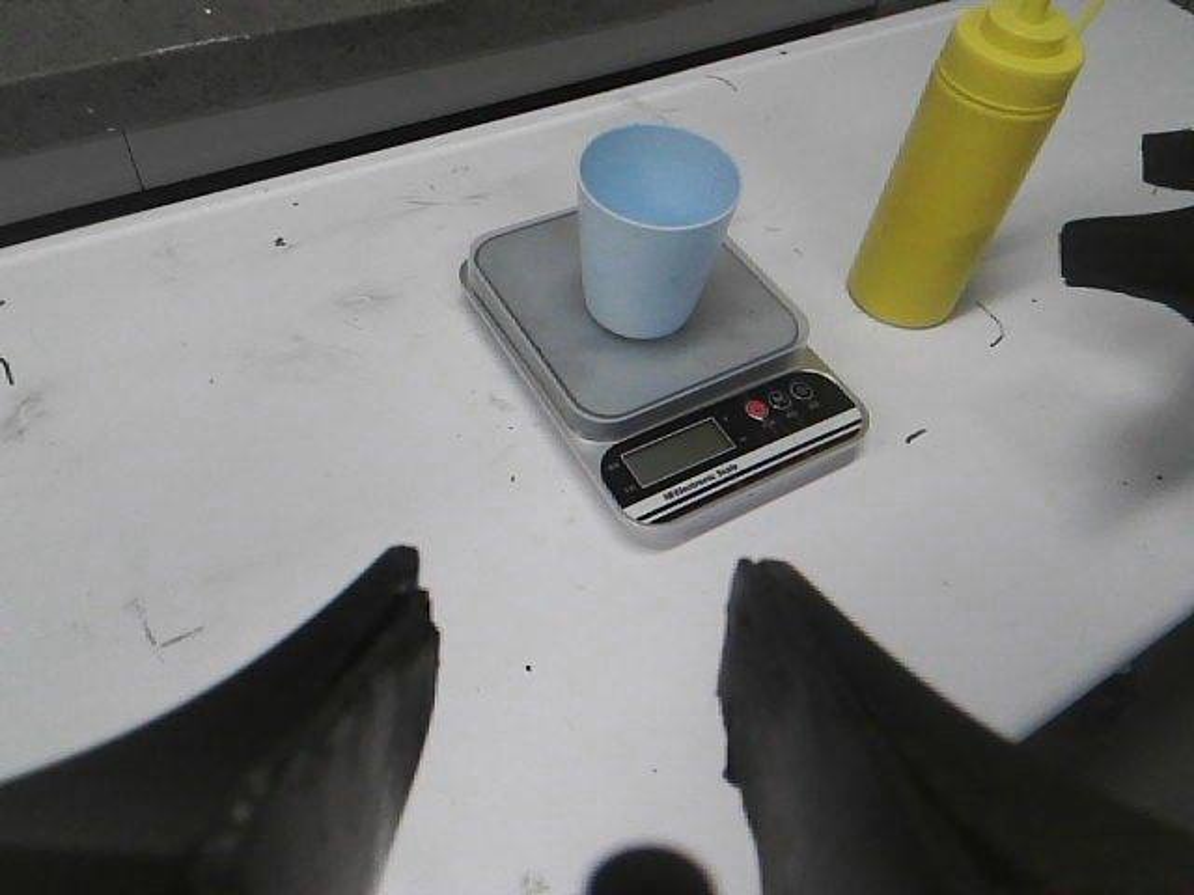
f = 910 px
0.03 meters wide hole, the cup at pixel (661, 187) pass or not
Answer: No
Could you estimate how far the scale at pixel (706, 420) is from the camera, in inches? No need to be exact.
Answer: 18 inches
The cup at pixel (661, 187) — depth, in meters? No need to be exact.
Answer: 0.45 meters
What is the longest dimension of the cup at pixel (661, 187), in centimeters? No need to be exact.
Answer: 10 centimeters
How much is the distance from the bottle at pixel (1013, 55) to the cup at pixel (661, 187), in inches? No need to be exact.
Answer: 7 inches
